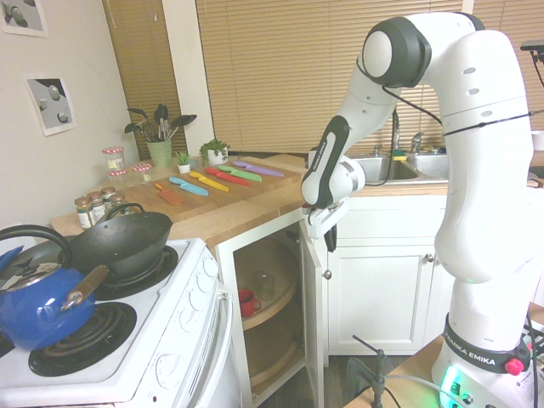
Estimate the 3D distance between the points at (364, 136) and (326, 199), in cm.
17.7
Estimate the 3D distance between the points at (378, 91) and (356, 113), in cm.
6.5
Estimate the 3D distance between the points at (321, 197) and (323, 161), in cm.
9.2
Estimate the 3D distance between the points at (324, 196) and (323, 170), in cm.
6.9
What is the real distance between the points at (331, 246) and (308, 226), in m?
0.149
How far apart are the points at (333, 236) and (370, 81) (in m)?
0.535
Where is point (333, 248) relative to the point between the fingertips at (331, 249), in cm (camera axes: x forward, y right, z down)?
-1.5, 0.3, -0.5
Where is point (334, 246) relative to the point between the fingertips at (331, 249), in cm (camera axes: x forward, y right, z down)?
-1.3, 0.6, -1.3
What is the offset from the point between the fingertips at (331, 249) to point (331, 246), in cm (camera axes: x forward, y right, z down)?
-1.8, -0.6, -1.1
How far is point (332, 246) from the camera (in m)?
1.072
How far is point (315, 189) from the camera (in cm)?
82.8
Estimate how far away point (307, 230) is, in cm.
98.4
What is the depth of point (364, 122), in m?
0.712
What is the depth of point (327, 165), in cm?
77.9
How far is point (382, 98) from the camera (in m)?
0.671
